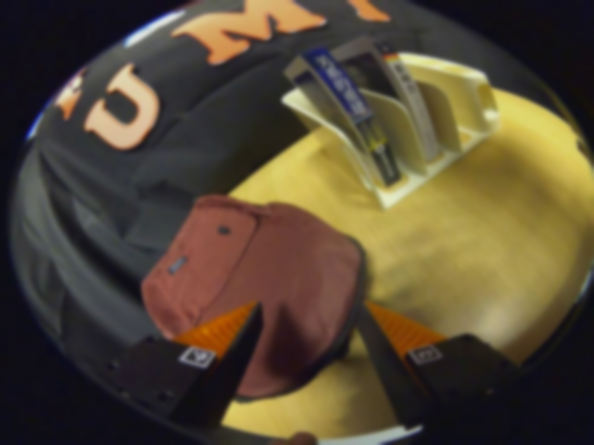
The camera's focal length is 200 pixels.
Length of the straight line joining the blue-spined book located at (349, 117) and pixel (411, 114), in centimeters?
Approximately 9.3 centimeters
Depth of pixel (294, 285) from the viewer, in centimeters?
Approximately 19.6 centimeters
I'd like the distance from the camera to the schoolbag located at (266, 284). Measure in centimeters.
Approximately 21.3 centimeters
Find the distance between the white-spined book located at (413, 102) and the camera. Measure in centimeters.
Approximately 17.7 centimeters
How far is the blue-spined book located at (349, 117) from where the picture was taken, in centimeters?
Approximately 19.1 centimeters
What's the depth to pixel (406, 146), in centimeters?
Approximately 22.2 centimeters
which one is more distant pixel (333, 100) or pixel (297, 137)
Pixel (297, 137)
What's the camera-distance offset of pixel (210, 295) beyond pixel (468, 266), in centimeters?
Approximately 9.6 centimeters
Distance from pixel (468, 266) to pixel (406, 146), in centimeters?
Approximately 19.0 centimeters
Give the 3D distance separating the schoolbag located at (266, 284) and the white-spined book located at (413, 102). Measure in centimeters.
Approximately 31.7 centimeters
